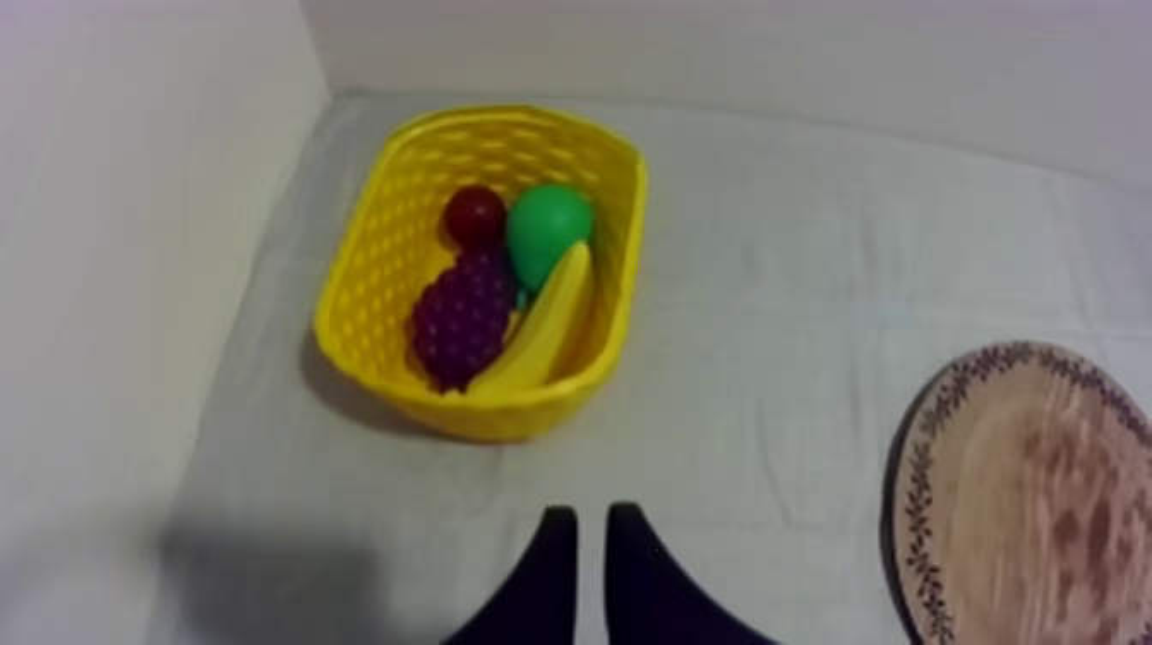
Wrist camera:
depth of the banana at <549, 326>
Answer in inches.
approx. 17.4 in

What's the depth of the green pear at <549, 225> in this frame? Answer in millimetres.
approx. 460 mm

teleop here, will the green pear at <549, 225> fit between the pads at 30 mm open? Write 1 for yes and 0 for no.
0

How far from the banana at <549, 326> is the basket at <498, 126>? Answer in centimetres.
approx. 15.3 cm

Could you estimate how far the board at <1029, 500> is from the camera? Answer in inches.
approx. 16.2 in

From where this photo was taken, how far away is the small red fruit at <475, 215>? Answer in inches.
approx. 19.1 in

